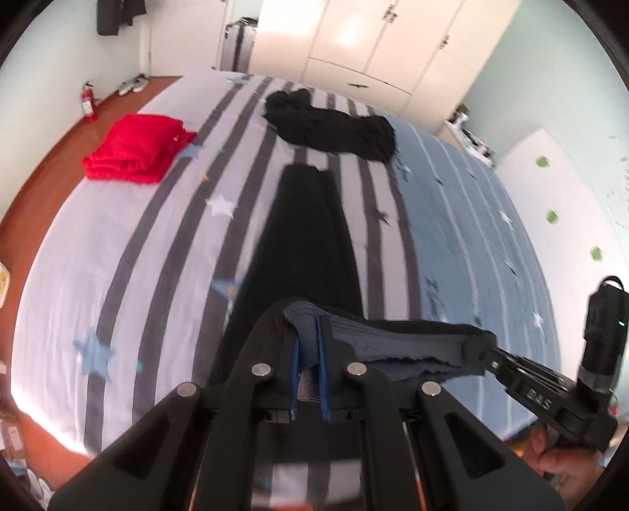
the point at [183, 258] depth from viewpoint: 42.1 cm
the point at [287, 440] camera range: 30.7 cm
the point at [188, 178] depth estimate: 51.5 cm
the point at [155, 233] depth beyond the point at [155, 395]: 13.6 cm
the point at [504, 200] z-depth: 103.9 cm
the point at [190, 371] camera range: 33.1 cm
